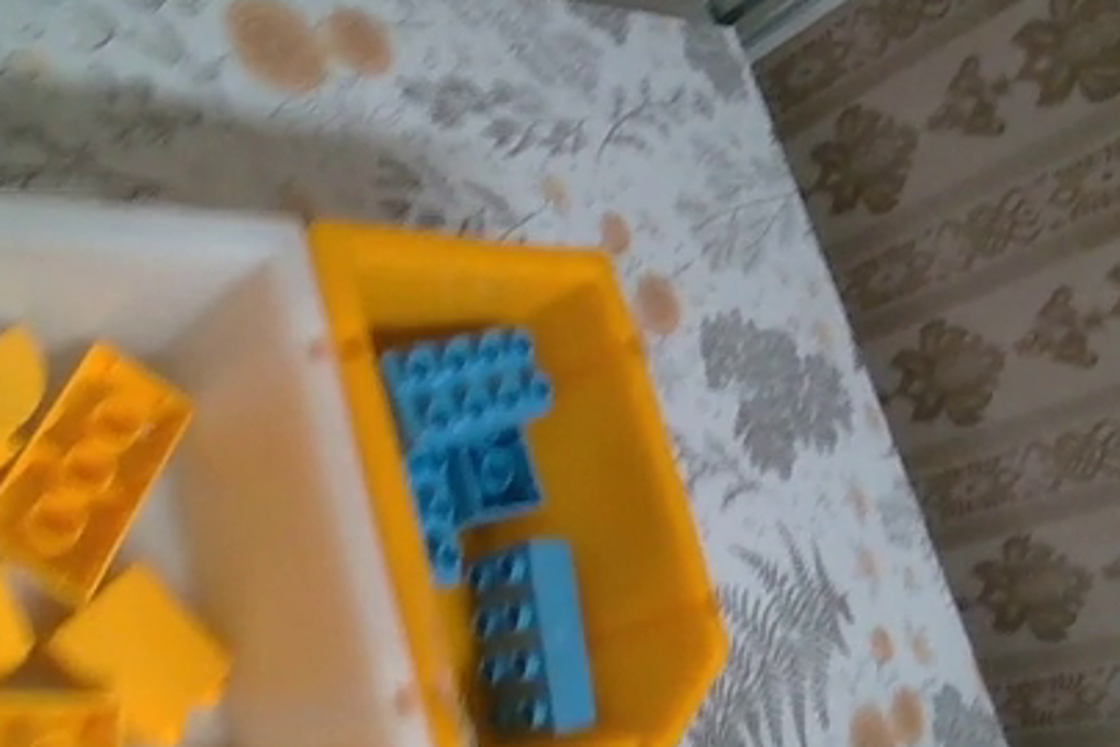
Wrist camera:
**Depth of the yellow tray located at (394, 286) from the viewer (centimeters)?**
30.4 cm

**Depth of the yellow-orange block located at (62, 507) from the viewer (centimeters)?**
26.9 cm

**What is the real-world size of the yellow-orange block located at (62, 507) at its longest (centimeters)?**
6.1 cm

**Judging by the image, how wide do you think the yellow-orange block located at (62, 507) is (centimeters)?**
3.1 cm

